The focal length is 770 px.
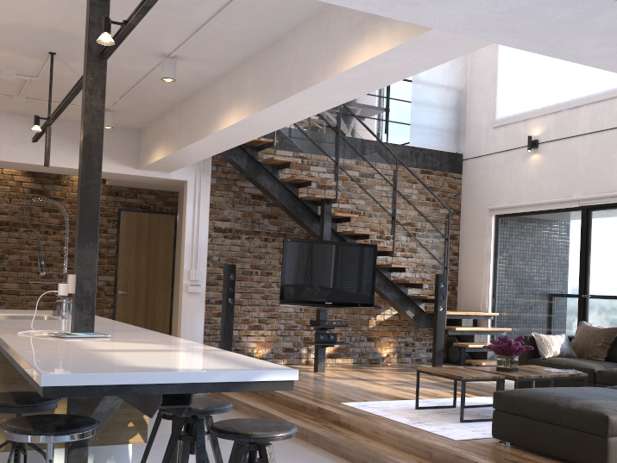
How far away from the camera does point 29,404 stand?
11.2 ft

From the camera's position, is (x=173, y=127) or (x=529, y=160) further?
(x=529, y=160)

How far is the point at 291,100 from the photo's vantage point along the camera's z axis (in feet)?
16.9

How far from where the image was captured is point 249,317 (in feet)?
30.5

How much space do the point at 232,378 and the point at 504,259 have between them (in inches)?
313

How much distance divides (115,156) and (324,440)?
4.54 metres

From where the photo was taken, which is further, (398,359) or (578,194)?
(398,359)

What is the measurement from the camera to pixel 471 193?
34.6 feet

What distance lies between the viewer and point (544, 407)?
14.9ft

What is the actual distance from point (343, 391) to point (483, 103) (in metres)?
5.07

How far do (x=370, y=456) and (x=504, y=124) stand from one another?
20.4ft

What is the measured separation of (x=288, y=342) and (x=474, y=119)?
4.06m

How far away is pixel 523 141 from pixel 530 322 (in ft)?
7.51

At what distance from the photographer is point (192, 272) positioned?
897cm

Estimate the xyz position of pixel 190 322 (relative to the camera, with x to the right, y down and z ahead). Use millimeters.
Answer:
(-1374, 1059, 8967)

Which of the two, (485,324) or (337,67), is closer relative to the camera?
(337,67)

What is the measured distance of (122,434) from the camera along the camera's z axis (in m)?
4.19

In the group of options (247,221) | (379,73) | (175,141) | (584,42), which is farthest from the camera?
(247,221)

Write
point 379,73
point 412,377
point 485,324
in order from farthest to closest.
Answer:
point 485,324 → point 412,377 → point 379,73

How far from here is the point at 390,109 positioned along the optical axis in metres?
10.4

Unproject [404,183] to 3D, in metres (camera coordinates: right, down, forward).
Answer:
(1.15, -0.58, 9.19)

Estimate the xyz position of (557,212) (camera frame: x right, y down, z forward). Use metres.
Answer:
(3.00, -0.23, 9.08)

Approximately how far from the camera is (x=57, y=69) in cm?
641
